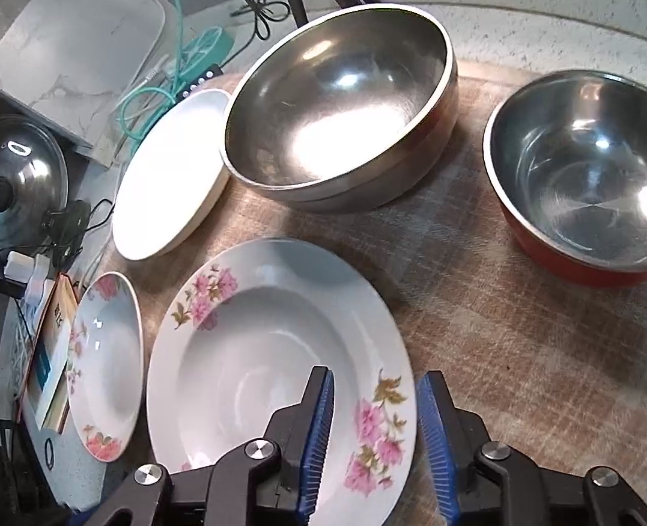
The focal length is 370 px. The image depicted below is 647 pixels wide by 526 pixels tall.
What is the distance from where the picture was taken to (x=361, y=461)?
0.162m

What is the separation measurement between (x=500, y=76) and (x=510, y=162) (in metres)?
0.147

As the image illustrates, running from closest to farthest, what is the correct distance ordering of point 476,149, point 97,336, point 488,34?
point 476,149, point 488,34, point 97,336

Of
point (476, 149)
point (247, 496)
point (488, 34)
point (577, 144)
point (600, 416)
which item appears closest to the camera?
point (247, 496)

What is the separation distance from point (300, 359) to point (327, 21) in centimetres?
22.2

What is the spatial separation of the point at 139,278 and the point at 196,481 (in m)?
0.317

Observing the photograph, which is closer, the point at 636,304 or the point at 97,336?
the point at 636,304

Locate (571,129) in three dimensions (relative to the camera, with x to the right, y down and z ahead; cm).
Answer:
(12.3, -7.1, 15.0)

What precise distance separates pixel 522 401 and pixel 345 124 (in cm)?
19.5

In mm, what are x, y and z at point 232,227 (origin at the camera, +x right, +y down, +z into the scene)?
(-71, -28, 285)

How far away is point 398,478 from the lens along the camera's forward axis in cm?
14.8

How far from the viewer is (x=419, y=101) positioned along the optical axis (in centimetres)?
19.2

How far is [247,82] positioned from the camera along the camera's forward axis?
9.04 inches

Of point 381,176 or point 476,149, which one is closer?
point 381,176

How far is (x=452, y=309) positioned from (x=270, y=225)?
0.142m

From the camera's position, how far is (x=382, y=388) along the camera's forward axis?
0.167m

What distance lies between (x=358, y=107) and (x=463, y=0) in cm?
21.5

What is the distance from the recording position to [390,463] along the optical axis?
0.500 feet

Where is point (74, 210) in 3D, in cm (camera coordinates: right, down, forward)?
(-46.9, -10.4, 57.5)

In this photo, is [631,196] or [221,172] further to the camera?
[221,172]

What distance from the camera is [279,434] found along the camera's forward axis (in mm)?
87

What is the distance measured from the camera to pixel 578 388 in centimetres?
14.0

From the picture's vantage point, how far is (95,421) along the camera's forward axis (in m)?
0.303
